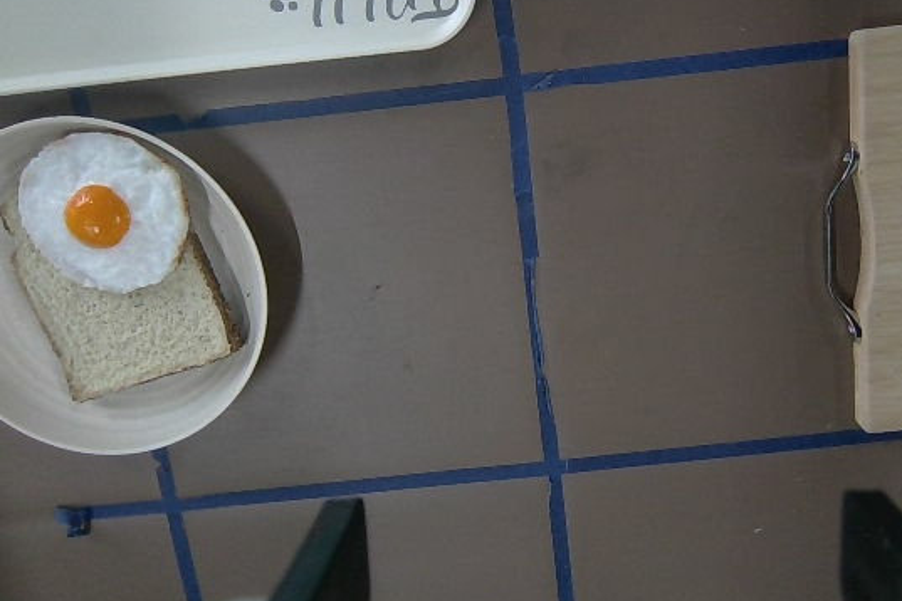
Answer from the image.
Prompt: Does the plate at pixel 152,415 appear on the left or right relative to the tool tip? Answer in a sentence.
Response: It's left for the plate at pixel 152,415.

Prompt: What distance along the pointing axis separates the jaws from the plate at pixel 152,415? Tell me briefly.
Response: Still 30.5 cm.

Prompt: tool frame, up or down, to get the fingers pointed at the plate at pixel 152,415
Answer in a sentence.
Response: Move the gripper down.

